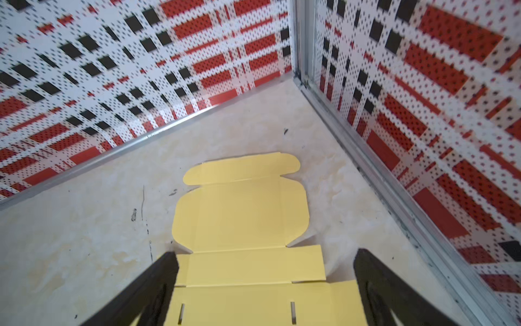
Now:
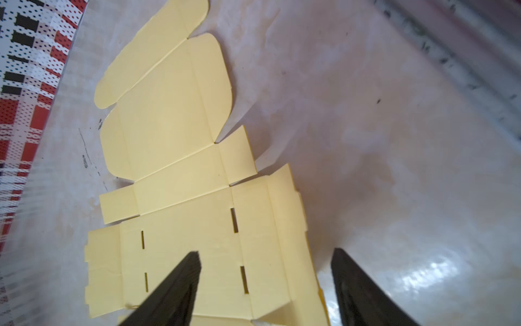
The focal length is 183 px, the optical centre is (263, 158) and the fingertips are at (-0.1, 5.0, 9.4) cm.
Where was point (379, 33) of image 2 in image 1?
[392, 225]
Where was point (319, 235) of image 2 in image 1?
out of view
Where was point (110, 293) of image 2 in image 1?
out of view
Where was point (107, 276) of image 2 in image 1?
out of view
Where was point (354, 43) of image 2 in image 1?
[380, 224]
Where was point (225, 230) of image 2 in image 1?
[282, 319]
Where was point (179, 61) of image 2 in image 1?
[270, 185]
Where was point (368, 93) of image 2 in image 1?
[387, 252]
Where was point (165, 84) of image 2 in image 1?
[254, 193]
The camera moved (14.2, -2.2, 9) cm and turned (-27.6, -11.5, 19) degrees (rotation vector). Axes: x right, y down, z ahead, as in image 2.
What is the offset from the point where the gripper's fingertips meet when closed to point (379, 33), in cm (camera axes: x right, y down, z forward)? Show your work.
In image 1: (392, 225)
Lens distortion: small
Corrected for the turn = (392, 225) rotated by (27.6, 11.5, -19) degrees = (459, 78)
Shift in x = 459 − 379 = 80 px
Pixels from centre = 459 − 263 = 196 px
Depth = (focal length × move right − pixels from centre × move ahead) ÷ shift = (183 × 14.2 − 196 × 9) ÷ 80 = (2598.6 − 1764) ÷ 80 = 834.6 ÷ 80 = 10.4 cm
Right of the camera ≈ 6.5 cm
Down from the camera ≈ -6.6 cm
Offset = (right, down, depth) − fingertips = (6.5, -6.6, 10.4) − (-0.1, 5.0, 9.4) = (6.6, -11.6, 1.0) cm
Between the fingers? no
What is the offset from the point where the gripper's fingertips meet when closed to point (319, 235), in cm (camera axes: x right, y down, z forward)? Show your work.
In image 1: out of view, so can't triangulate
Depth ≈ 13.2 cm
Right of the camera ≈ 4.0 cm
Down from the camera ≈ 5.2 cm
Offset = (right, down, depth) − fingertips = (4.0, 5.2, 13.2) − (-0.1, 5.0, 9.4) = (4.1, 0.2, 3.8) cm
Between the fingers? no
